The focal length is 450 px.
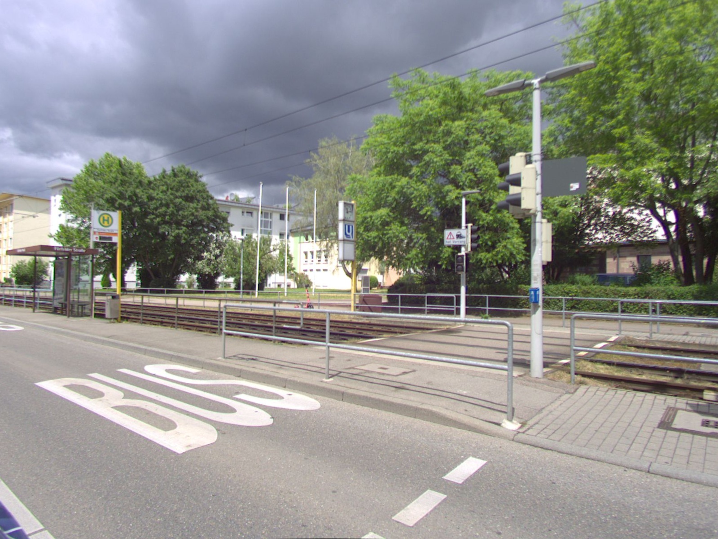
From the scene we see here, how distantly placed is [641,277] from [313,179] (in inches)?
1185

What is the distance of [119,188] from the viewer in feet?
114

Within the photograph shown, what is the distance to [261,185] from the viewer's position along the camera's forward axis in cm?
3330

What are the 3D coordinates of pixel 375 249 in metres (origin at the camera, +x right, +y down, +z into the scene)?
(0.69, -0.81, 19.47)

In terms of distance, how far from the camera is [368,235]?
18.7 metres

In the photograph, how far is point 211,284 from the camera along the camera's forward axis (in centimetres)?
4131

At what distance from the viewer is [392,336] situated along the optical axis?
11170 mm

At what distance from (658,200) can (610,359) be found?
952 centimetres

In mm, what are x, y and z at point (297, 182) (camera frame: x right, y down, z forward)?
(-5964, -8147, 42741)

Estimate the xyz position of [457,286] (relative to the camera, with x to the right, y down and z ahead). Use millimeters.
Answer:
(4189, 709, 19529)

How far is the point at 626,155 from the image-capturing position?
1532cm

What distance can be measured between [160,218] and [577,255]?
30582 mm

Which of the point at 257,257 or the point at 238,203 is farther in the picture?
the point at 238,203

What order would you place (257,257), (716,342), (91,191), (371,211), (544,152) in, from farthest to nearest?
1. (91,191)
2. (257,257)
3. (371,211)
4. (716,342)
5. (544,152)

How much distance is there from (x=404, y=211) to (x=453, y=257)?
5666 millimetres

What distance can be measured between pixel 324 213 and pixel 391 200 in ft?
82.6

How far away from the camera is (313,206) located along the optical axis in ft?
142

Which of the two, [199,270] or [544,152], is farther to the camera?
[199,270]

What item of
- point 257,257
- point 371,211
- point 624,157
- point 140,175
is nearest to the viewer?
point 624,157

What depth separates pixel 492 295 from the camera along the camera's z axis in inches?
734

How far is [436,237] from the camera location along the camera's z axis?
17.8 metres

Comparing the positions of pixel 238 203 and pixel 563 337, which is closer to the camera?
pixel 563 337

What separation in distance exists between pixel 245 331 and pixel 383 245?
24.9 ft
